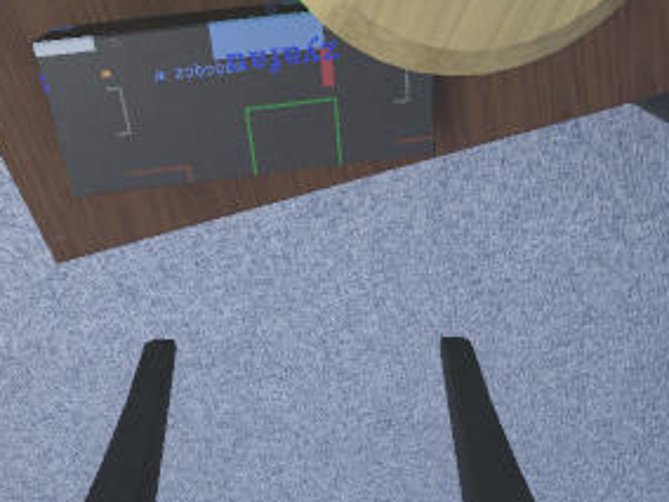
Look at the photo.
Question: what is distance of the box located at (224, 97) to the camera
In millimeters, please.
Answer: ~187mm.

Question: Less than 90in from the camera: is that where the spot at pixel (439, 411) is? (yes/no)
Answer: Yes.

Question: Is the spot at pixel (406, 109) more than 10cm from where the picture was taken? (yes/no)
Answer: Yes.

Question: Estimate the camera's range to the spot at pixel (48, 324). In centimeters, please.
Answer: ~95.9cm.

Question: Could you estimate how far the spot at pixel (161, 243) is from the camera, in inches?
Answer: ~36.1in.

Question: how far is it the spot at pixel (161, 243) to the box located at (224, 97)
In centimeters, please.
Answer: ~76.1cm.

